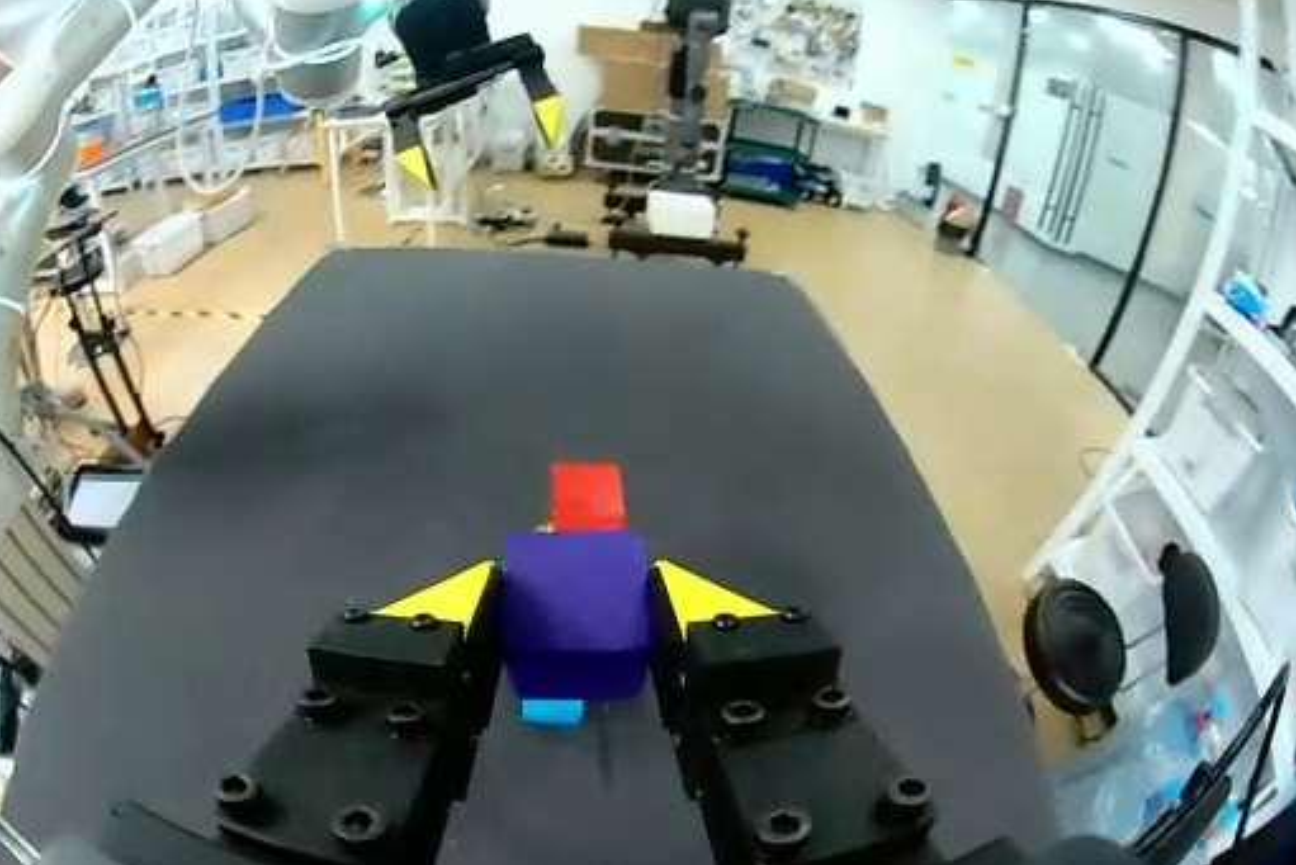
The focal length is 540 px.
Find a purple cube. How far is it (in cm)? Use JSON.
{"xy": [576, 635], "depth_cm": 9.2}
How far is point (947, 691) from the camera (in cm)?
25.2
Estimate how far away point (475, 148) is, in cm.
352.3
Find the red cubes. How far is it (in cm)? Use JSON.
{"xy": [587, 495], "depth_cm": 23.2}
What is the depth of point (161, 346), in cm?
169.8
